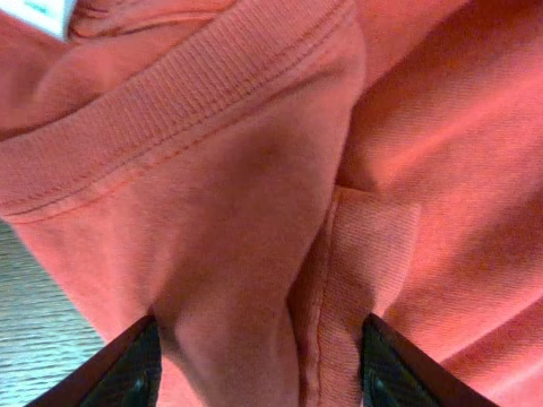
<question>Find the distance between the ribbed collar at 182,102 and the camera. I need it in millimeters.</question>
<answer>88</answer>
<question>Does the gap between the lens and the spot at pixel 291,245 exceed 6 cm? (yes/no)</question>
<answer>Yes</answer>
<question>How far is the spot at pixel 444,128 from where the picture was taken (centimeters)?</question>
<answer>9.8</answer>
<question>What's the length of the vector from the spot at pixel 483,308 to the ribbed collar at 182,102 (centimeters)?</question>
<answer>10.0</answer>
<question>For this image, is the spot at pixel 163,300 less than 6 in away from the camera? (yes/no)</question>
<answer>Yes</answer>
